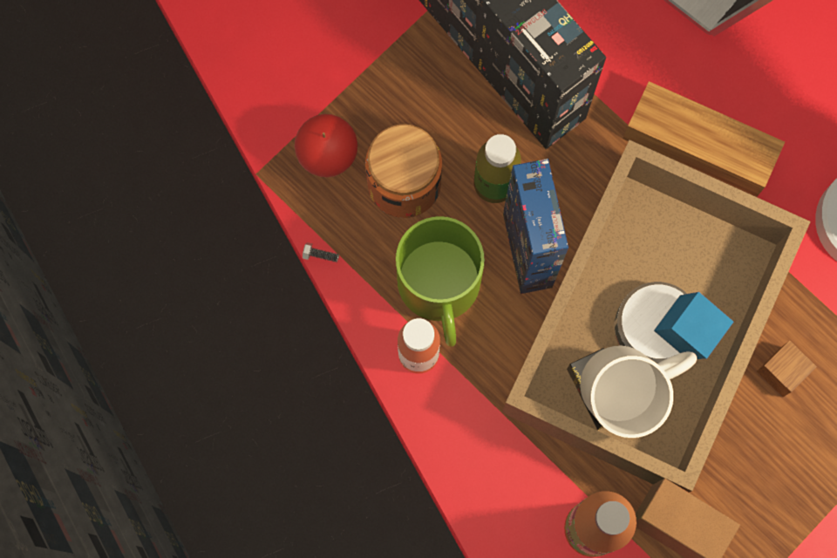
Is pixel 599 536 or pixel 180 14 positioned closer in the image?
pixel 599 536

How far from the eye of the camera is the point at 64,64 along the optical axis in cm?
235.2

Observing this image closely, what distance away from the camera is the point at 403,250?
154.5 centimetres

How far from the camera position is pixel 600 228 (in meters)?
1.536

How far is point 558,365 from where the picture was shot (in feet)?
5.178

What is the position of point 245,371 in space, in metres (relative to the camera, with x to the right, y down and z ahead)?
(-0.256, 0.137, 2.247)

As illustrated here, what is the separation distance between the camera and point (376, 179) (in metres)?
1.528

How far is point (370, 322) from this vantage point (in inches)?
62.68

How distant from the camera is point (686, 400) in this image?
1570 millimetres

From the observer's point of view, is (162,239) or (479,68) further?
(162,239)

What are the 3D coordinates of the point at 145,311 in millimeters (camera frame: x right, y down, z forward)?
(-407, 49, 2267)

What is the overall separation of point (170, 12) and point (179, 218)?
2.192 ft

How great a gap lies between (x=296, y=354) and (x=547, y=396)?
2.461 ft

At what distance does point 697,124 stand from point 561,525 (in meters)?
0.440

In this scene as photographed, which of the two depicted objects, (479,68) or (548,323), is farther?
(479,68)

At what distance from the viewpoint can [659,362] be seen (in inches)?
60.90

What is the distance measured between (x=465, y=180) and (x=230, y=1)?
32.8 cm
